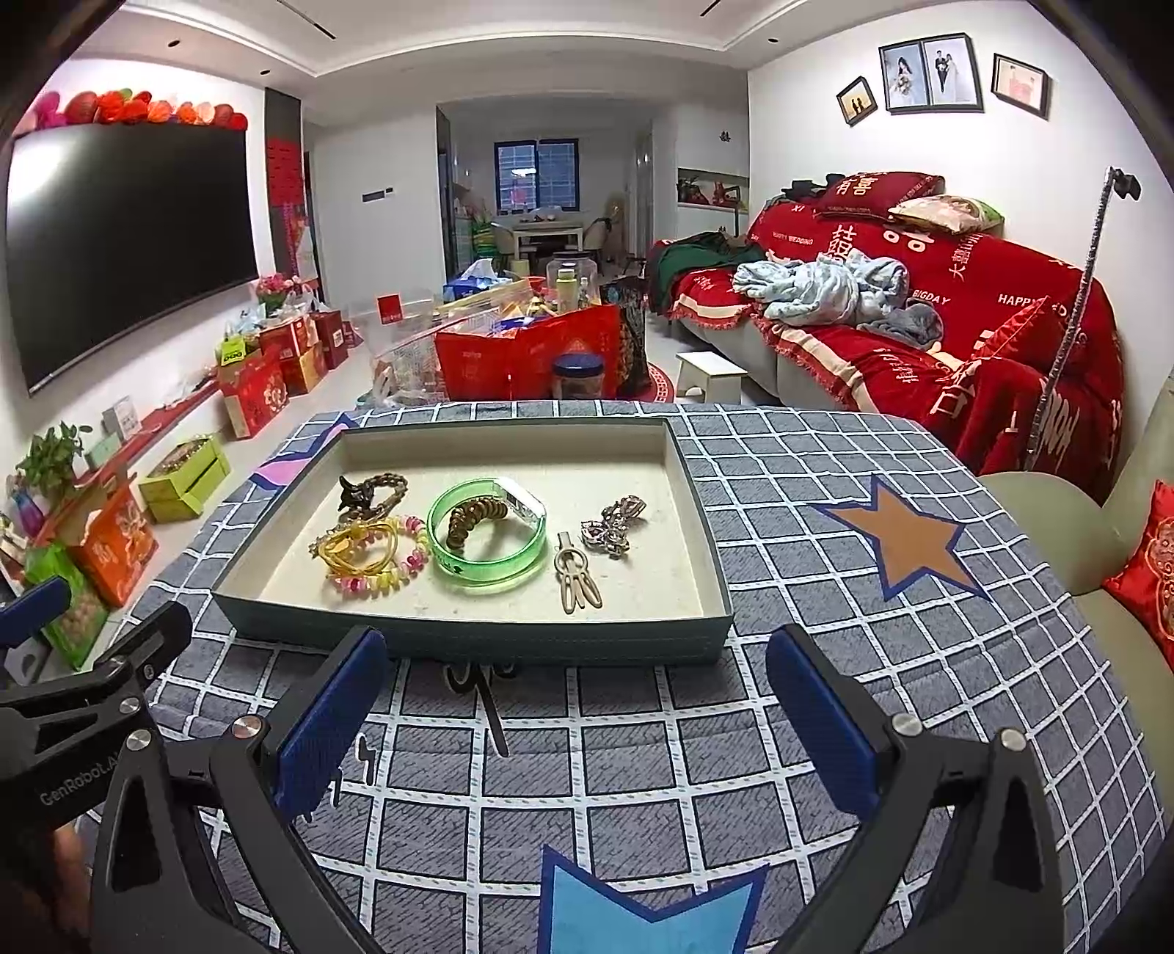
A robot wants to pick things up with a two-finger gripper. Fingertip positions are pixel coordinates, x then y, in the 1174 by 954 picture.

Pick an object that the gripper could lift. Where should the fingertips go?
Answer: [[420, 552], [558, 527]]

